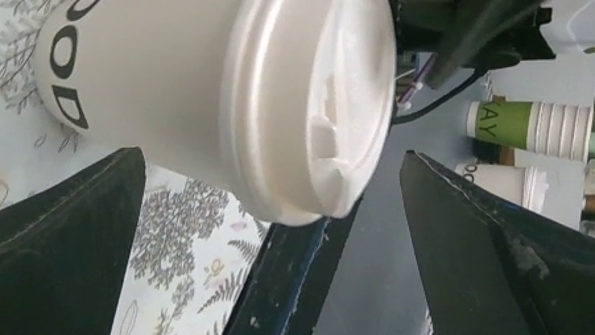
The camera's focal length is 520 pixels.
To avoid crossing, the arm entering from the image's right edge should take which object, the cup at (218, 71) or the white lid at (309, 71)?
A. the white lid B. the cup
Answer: A. the white lid
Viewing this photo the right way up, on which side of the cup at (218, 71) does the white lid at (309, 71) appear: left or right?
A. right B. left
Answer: A. right
